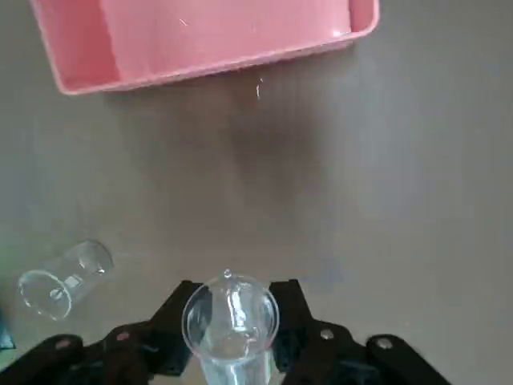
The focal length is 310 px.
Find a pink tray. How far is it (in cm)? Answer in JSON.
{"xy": [201, 41], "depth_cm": 37.9}
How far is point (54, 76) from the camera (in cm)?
43.2
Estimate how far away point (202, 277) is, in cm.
47.5
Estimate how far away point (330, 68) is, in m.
0.363
